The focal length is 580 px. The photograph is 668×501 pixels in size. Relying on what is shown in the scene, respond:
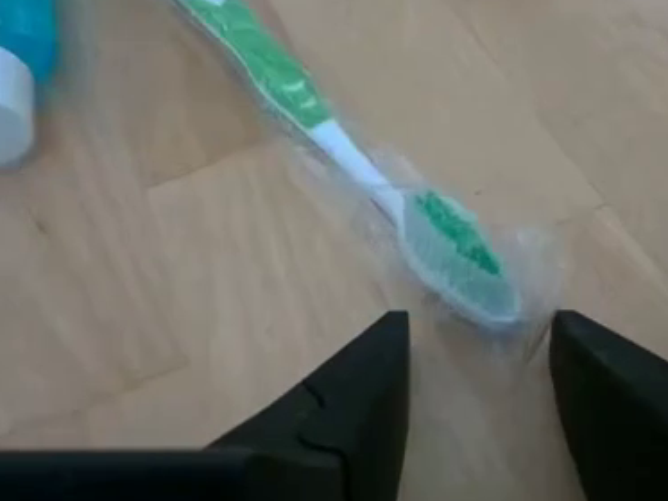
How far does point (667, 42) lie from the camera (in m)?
0.148

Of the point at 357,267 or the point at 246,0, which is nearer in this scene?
the point at 357,267

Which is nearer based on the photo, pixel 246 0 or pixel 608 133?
pixel 608 133

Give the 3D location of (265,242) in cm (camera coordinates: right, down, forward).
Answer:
(-1.4, -0.2, 13.2)

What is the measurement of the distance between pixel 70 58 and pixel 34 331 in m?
0.086

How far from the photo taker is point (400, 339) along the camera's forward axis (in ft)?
0.300

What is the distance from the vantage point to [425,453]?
0.104 m

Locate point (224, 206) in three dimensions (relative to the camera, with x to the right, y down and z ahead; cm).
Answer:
(-2.5, -1.0, 13.9)

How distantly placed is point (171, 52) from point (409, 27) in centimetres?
6.8

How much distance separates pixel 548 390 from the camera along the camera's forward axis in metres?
0.105

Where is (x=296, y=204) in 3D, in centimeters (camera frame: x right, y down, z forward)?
(-0.8, -1.1, 13.7)

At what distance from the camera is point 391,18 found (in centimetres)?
16.7

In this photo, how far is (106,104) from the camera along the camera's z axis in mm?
163

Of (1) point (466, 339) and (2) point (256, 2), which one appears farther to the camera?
(2) point (256, 2)

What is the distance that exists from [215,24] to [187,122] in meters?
0.032

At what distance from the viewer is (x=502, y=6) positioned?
0.164 meters

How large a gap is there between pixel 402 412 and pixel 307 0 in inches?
5.26

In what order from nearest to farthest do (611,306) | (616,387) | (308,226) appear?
(616,387) → (611,306) → (308,226)

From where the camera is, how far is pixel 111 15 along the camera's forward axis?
0.184m

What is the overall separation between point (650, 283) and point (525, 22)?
88 millimetres

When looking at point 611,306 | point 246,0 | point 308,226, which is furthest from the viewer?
point 246,0

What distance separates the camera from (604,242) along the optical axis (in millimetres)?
119

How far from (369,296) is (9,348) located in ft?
0.241
